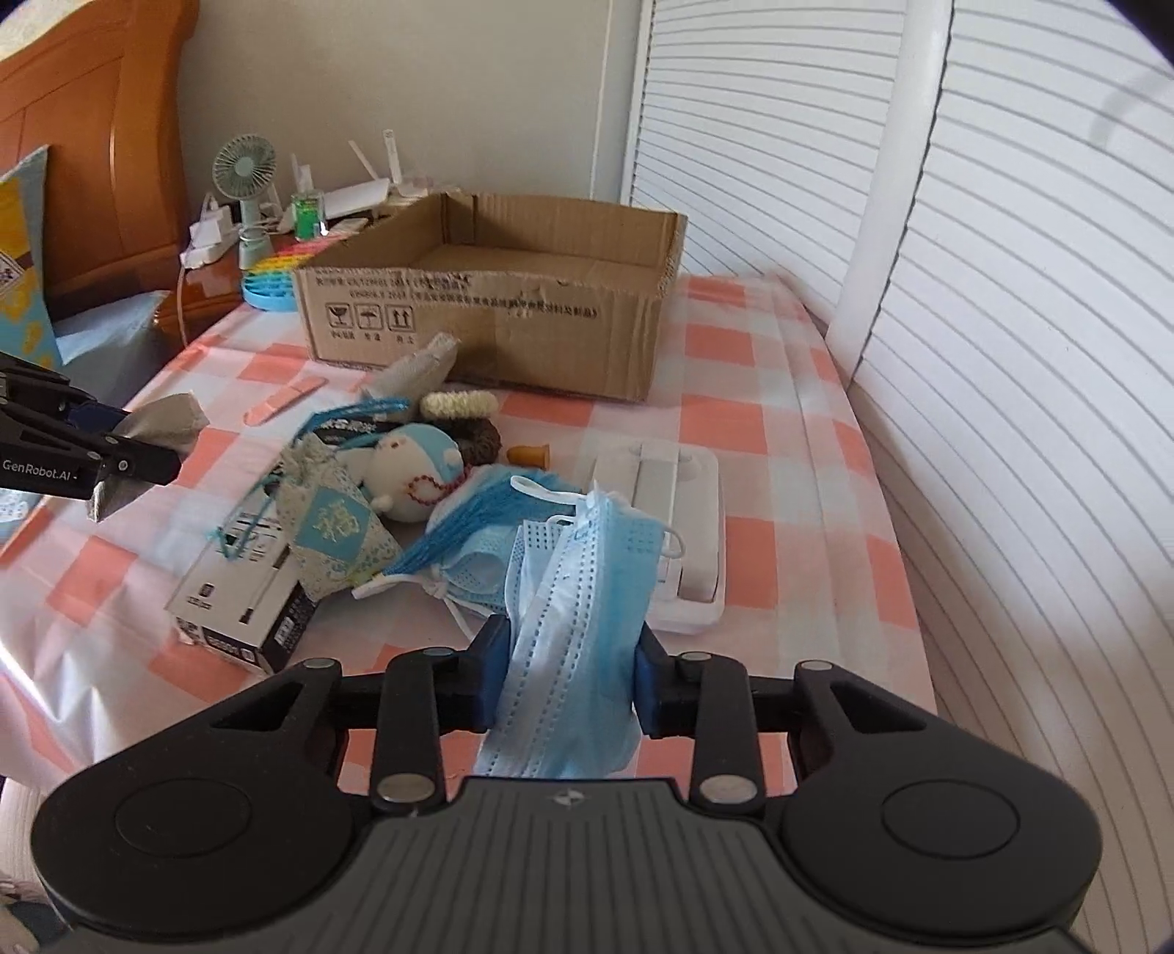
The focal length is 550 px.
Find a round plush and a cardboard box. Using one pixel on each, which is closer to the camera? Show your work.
Round plush: at (417, 465), depth ≈ 24.2 cm
Cardboard box: at (548, 289), depth ≈ 30.1 cm
Compare the depths: 24.2 < 30.1
Closer to the camera: round plush
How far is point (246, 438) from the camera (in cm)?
31.6
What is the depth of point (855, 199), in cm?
41.4
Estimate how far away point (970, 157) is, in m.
0.246
